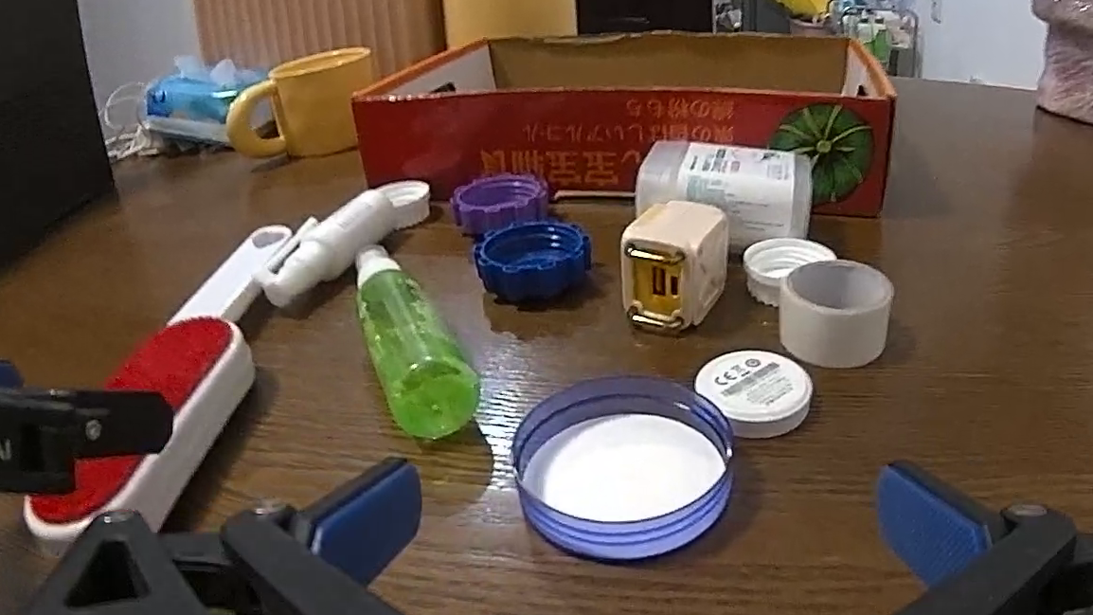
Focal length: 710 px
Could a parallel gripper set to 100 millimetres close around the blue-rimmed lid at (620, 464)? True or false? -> true
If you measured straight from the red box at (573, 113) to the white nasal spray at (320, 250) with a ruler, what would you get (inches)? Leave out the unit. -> 6.2
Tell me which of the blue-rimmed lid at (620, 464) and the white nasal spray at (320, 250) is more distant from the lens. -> white nasal spray
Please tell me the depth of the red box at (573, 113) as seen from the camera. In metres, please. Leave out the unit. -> 0.386
